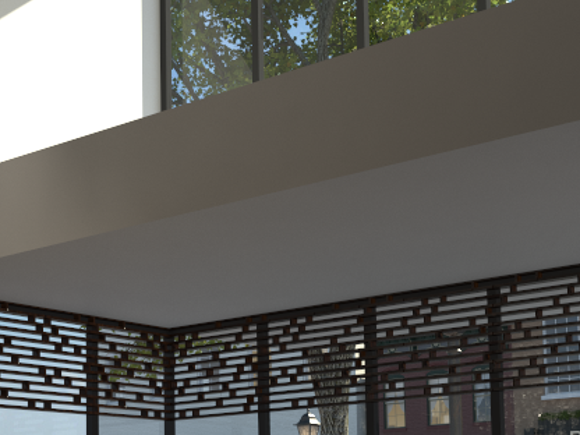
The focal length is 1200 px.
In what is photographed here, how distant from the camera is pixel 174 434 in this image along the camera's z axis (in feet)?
27.5

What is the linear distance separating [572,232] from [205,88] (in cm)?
360

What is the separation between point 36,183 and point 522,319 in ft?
9.08

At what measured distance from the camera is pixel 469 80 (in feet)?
15.2

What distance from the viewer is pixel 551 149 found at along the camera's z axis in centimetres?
465

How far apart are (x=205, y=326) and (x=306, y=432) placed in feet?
3.77

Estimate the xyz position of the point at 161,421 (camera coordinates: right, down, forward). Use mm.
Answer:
(-914, 1439, 8399)

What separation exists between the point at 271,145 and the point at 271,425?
3.14 m

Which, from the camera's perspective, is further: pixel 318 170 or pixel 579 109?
pixel 318 170

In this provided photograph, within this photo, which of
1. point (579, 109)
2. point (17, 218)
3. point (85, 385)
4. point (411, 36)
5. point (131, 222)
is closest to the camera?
point (579, 109)

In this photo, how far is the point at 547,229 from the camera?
5.87 meters

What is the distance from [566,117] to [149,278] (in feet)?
10.1

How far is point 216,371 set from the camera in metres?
8.24

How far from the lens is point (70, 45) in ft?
27.5

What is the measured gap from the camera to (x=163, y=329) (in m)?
8.49

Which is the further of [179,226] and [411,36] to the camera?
[179,226]

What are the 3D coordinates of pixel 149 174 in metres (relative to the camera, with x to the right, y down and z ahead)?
(-0.64, -0.19, 5.62)

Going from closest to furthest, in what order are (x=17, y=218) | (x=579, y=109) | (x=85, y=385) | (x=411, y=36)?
1. (x=579, y=109)
2. (x=411, y=36)
3. (x=17, y=218)
4. (x=85, y=385)

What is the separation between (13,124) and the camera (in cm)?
784

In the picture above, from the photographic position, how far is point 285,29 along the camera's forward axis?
27.6 feet

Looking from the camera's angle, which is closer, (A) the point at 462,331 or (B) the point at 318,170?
(B) the point at 318,170

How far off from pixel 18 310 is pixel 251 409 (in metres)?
1.67

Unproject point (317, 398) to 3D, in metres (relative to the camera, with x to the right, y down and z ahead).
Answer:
(0.17, 1.14, 7.57)
